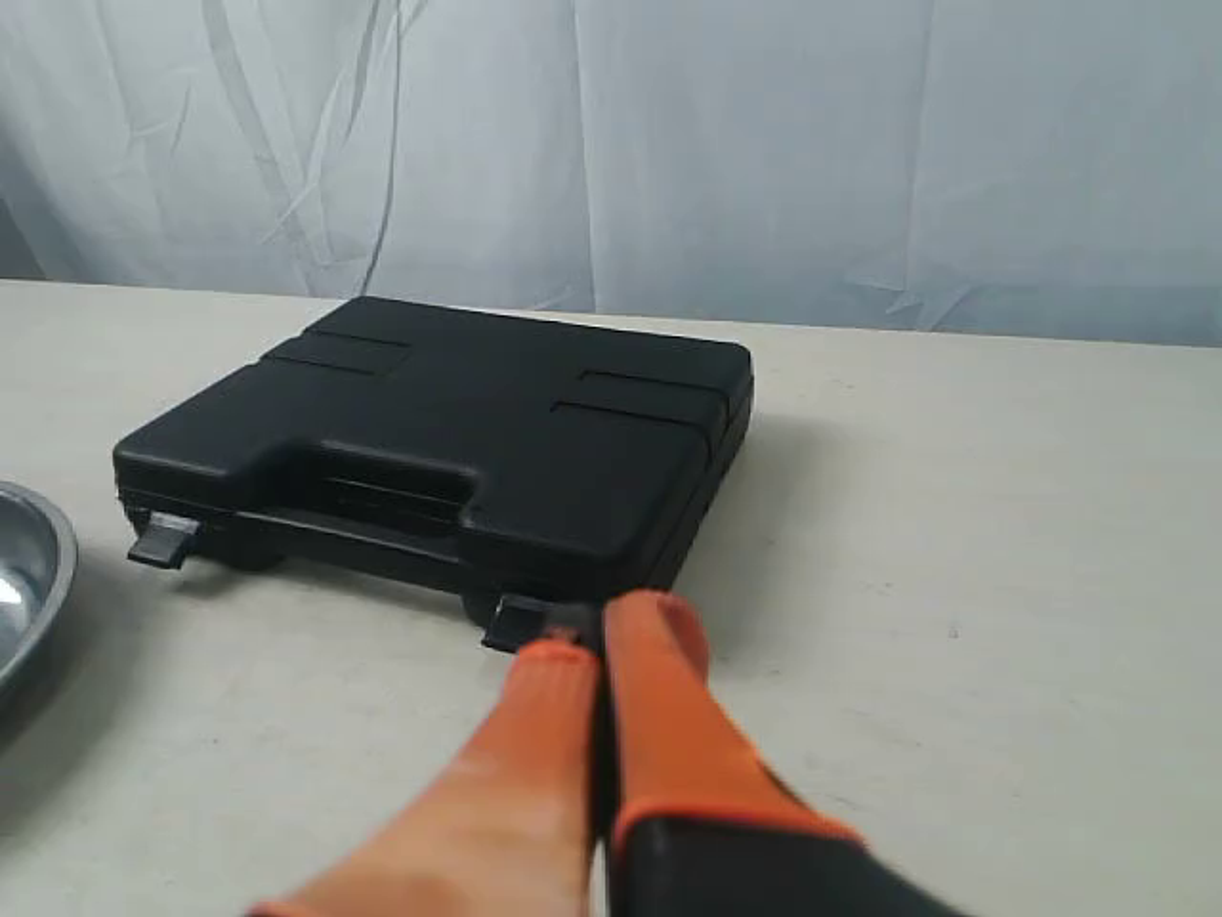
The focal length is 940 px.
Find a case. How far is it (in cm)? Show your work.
Location: (449, 440)
Edges: (127, 435), (706, 508)
Size in the image = sqrt((706 - 127)**2 + (508 - 435)**2) = 584 px
Actual size ~ 28.4 cm
Distance = focal length * actual size / size in the image = 940 * 28.4 / 584 = 45.7 cm
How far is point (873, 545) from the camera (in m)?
0.457
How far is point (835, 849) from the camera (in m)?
0.068
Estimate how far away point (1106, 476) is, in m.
0.499
